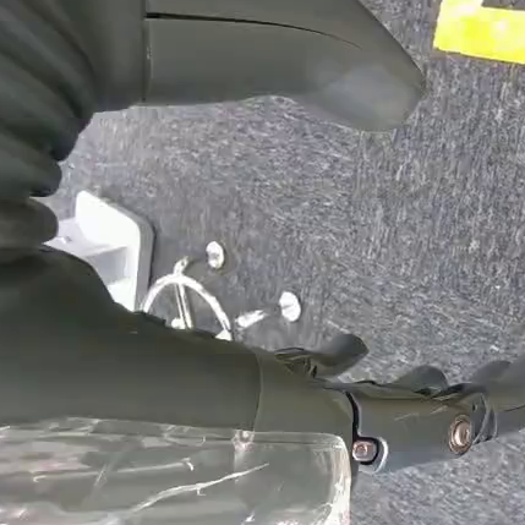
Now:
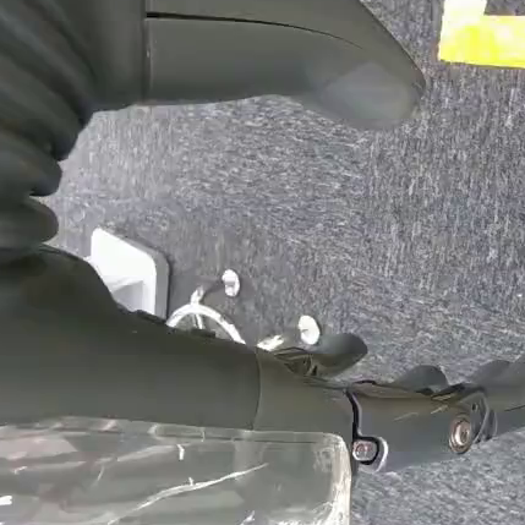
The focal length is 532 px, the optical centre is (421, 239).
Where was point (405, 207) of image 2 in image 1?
[392, 192]
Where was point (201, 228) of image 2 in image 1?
[187, 197]
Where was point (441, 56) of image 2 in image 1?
[436, 44]
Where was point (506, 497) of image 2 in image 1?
[471, 480]
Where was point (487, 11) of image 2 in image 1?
[485, 3]
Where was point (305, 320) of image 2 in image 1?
[287, 296]
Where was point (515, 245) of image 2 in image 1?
[497, 237]
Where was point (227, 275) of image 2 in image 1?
[211, 247]
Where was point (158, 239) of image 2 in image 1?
[144, 205]
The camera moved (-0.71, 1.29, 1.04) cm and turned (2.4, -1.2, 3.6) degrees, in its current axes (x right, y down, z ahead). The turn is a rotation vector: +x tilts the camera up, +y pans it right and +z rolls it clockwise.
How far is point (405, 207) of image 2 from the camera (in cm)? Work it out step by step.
Match in image 1: (392, 192)
Lens distortion: small
With the camera's turn undone = (392, 192) rotated by (-2.4, 1.2, -3.6) degrees = (401, 216)
Parallax in y = 216 - 207 = 9 px, too small to triangulate
Estimated depth ~ 80.1 cm
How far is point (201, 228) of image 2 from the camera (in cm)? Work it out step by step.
Match in image 1: (187, 197)
Lens distortion: small
With the camera's turn undone = (187, 197) rotated by (-2.4, 1.2, -3.6) degrees = (199, 234)
Parallax in y = 234 - 228 = 6 px, too small to triangulate
Estimated depth ~ 108.6 cm
